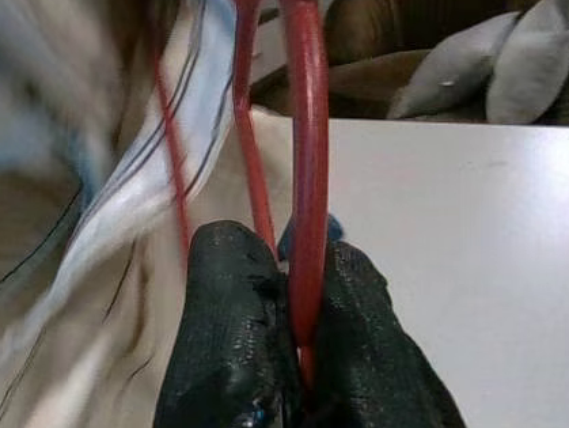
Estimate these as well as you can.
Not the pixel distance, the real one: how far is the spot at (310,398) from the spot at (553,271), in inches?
15.5
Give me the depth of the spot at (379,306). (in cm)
7.3
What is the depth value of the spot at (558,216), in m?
0.468
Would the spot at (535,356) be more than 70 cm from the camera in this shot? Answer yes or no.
No
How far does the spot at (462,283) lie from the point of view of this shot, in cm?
41.0
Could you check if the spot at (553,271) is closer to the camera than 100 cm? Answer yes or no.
Yes
